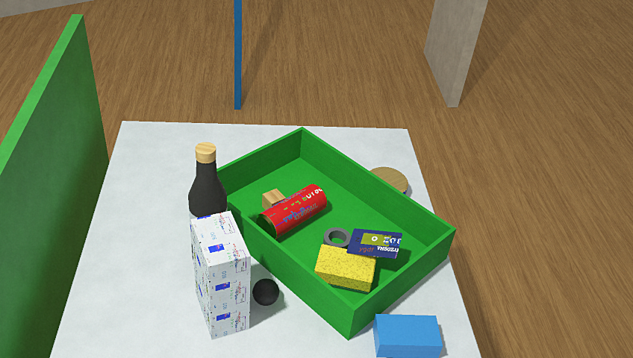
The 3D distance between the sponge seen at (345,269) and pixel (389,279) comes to 9 cm.
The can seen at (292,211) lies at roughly 104 cm from the camera.
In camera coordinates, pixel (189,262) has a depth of 100 cm.
